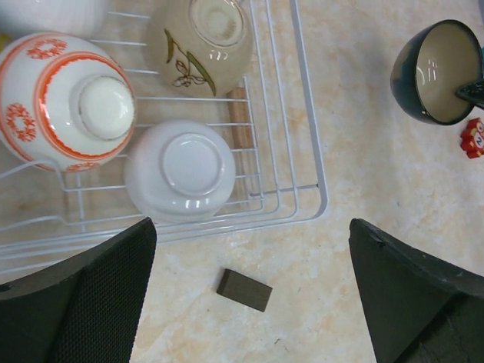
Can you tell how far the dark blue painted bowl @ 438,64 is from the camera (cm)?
42.0
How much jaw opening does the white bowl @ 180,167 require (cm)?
10.2
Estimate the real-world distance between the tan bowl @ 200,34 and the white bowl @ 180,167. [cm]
12.8
